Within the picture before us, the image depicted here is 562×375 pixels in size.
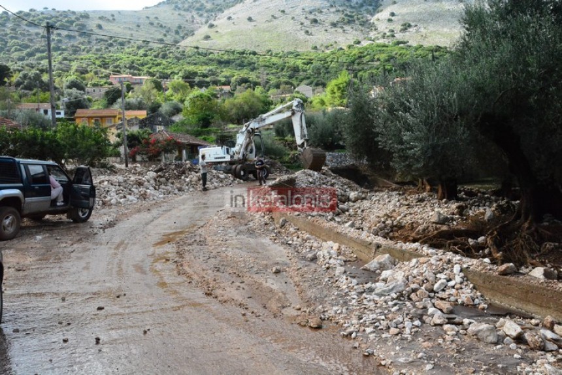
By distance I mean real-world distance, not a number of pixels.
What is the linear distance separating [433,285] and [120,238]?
7684 mm

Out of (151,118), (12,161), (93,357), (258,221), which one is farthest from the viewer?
(151,118)

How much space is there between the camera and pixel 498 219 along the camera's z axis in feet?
35.3

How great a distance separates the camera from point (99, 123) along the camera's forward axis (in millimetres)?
75250

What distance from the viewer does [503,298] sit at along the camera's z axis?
6297 millimetres

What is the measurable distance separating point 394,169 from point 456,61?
9660 millimetres

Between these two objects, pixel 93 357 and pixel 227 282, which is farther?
pixel 227 282

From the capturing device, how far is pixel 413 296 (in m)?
6.53

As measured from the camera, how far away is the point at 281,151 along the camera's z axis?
1764 inches

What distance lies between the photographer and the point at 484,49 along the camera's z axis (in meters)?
10.4

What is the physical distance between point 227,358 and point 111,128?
227 feet

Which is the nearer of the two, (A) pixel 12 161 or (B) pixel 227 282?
(B) pixel 227 282

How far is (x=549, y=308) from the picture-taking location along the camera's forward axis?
5.70 metres

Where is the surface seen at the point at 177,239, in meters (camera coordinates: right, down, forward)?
(-2.49, 1.25, 11.45)

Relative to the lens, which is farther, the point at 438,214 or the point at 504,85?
the point at 438,214

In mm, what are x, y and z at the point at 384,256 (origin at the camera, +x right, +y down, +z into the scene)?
(1782, 1186, 8195)

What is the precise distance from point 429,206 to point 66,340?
1224 cm

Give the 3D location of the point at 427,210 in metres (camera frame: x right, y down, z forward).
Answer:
(4.43, 0.70, 14.45)

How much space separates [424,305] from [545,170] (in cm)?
593

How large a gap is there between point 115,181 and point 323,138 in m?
25.6

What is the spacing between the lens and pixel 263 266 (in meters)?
8.68

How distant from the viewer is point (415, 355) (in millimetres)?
4891

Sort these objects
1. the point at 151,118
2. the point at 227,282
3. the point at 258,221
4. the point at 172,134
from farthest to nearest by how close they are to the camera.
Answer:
the point at 151,118 → the point at 172,134 → the point at 258,221 → the point at 227,282
